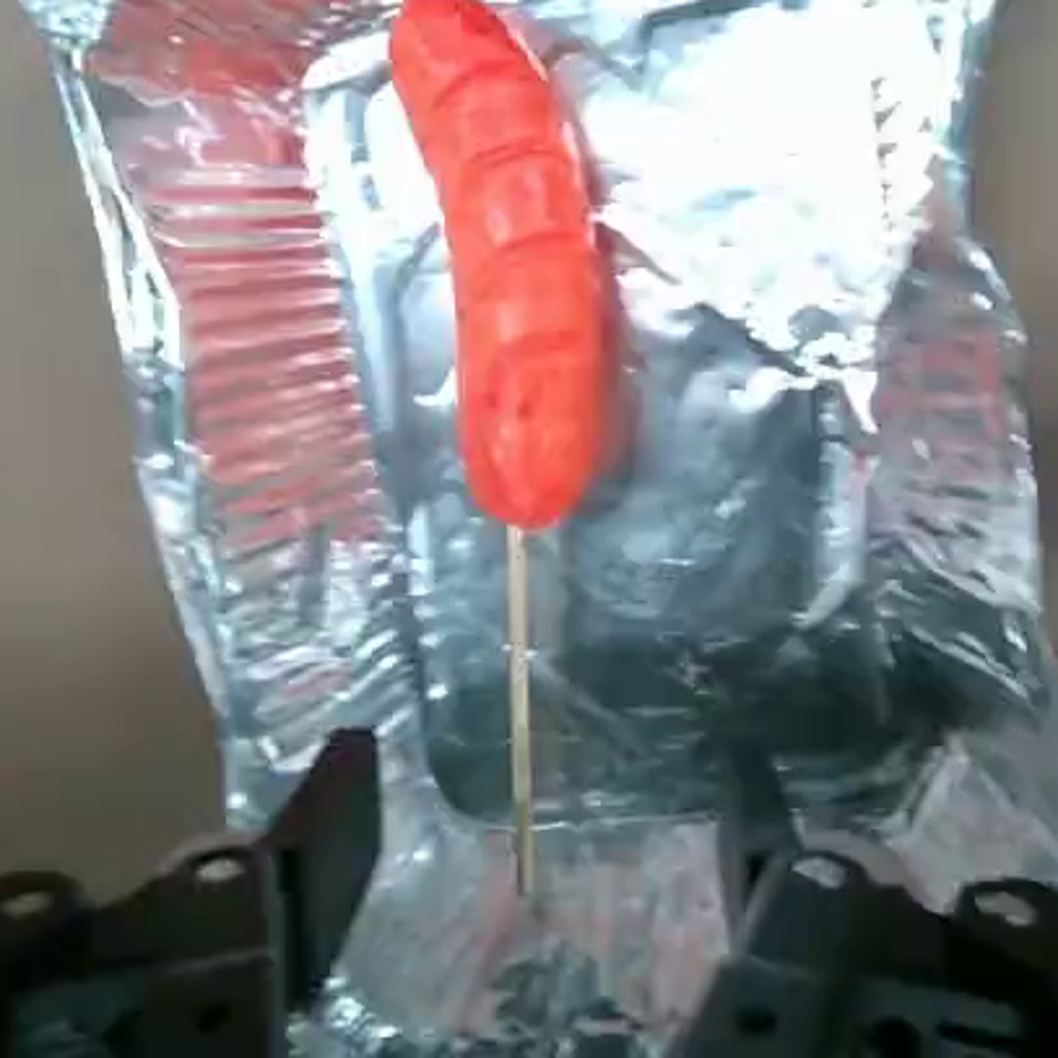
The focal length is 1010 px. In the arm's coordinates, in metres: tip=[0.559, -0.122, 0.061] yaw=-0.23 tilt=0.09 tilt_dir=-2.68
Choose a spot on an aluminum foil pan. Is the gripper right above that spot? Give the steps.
Aluminum foil pan: at (939, 541)
Where the gripper would land: (591, 632)
Offset right in the image: about 0.064 m
Offset up in the image: about 0.030 m
Image right, in the arm's axes = (cos(yaw), sin(yaw)) = (cos(-0.23), sin(-0.23)) = (0.974, -0.228)
Image up, in the arm's axes = (-sin(yaw), cos(yaw)) = (0.228, 0.974)
Move = offset right * image right + offset up * image up = 0.064 * (0.974, -0.228) + 0.030 * (0.228, 0.974) = (0.069, 0.015) m
Target = tip + move = (0.559, -0.122) + (0.069, 0.015) = (0.628, -0.107) m
Length of the move = sqrt(0.069^2 + 0.015^2) = 0.071 m
Lined up (within 0.02 m)? 0.071 >= 0.02, so no
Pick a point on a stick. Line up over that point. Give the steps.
Stick: at (518, 721)
Where the gripper would land: (591, 632)
Offset right in the image: about -0.016 m
Offset up in the image: about -0.020 m
Image right, in the arm's axes = (cos(yaw), sin(yaw)) = (cos(-0.23), sin(-0.23)) = (0.974, -0.228)
Image up, in the arm's axes = (-sin(yaw), cos(yaw)) = (0.228, 0.974)
Move = offset right * image right + offset up * image up = -0.016 * (0.974, -0.228) + (-0.020) * (0.228, 0.974) = (-0.020, -0.016) m
Target = tip + move = (0.559, -0.122) + (-0.020, -0.016) = (0.539, -0.138) m
Length of the move = sqrt((-0.020)^2 + (-0.016)^2) = 0.026 m
Lined up before moving (within 0.02 m)? 0.026 >= 0.02, so no
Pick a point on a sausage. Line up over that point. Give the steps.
Sausage: at (526, 308)
Where the gripper would land: (591, 632)
Offset right in the image: about -0.010 m
Offset up in the image: about 0.070 m
Image right, in the arm's axes = (cos(yaw), sin(yaw)) = (cos(-0.23), sin(-0.23)) = (0.974, -0.228)
Image up, in the arm's axes = (-sin(yaw), cos(yaw)) = (0.228, 0.974)
Move = offset right * image right + offset up * image up = -0.010 * (0.974, -0.228) + 0.070 * (0.228, 0.974) = (0.006, 0.070) m
Target = tip + move = (0.559, -0.122) + (0.006, 0.070) = (0.565, -0.052) m
Length of the move = sqrt(0.006^2 + 0.070^2) = 0.070 m
Lined up before moving (within 0.02 m)? 0.070 >= 0.02, so no
